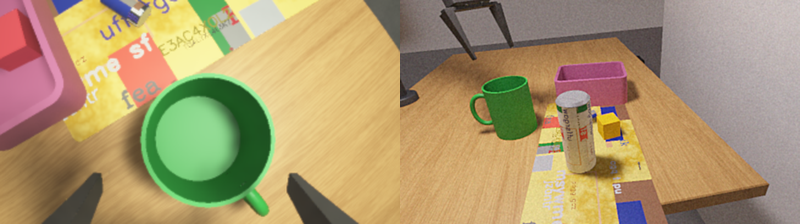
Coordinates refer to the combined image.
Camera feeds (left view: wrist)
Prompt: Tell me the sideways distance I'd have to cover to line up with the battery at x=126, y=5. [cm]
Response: Left 6.2 cm

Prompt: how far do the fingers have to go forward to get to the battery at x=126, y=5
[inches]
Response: Roughly 7.3 in

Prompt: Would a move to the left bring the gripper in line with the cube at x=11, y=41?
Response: Yes

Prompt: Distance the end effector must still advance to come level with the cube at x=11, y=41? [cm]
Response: Roughly 14.9 cm

